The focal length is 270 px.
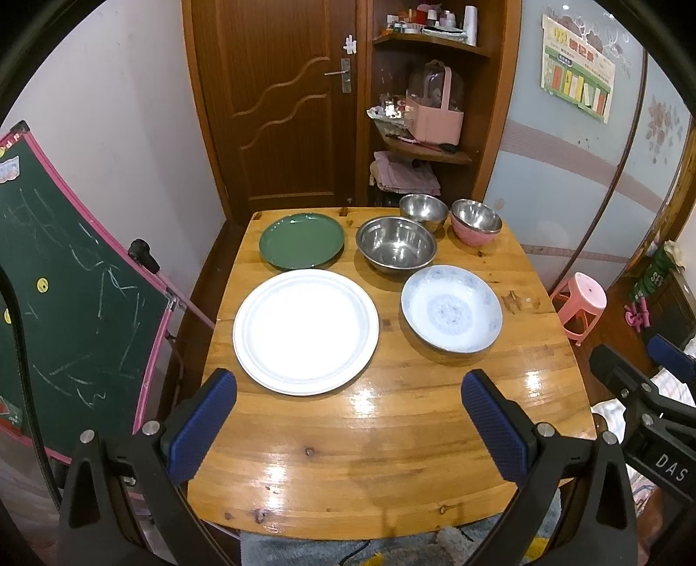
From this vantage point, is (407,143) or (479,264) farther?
(407,143)

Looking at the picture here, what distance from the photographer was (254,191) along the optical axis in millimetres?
1498

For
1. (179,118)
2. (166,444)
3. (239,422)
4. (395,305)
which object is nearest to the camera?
(166,444)

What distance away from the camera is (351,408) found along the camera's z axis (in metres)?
0.34

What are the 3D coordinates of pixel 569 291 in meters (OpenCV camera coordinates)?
(1.199, -0.017, 1.074)

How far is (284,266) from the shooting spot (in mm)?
493

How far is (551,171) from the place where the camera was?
0.72 m

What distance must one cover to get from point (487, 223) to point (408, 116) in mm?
680

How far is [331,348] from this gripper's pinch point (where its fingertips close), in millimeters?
274

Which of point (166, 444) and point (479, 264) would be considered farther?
point (479, 264)

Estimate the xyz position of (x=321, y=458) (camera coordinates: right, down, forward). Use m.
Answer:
(-0.033, 0.211, 0.300)

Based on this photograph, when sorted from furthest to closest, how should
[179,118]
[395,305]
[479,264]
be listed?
[179,118]
[479,264]
[395,305]

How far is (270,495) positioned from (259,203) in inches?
63.79

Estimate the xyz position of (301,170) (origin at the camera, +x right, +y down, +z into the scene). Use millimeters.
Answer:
(-264, -716, 1419)

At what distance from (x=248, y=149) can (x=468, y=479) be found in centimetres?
163.2

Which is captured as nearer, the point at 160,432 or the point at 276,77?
the point at 160,432

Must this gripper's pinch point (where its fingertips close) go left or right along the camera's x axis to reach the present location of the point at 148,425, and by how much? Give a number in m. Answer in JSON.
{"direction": "left", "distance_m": 0.065}

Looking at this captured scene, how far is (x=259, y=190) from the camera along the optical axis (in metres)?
1.50

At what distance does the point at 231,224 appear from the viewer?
5.432ft

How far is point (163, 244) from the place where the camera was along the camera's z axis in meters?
0.97

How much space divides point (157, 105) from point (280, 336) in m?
1.16

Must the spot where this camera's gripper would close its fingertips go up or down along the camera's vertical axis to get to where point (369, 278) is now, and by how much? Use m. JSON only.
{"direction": "up", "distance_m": 0.064}

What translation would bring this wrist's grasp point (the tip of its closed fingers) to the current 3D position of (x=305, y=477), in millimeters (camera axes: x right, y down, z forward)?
(-53, 198, 151)

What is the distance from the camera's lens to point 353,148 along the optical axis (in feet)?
4.33

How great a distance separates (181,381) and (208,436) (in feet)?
3.98

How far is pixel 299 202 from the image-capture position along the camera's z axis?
1.58 metres

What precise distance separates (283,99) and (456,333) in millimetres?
1341
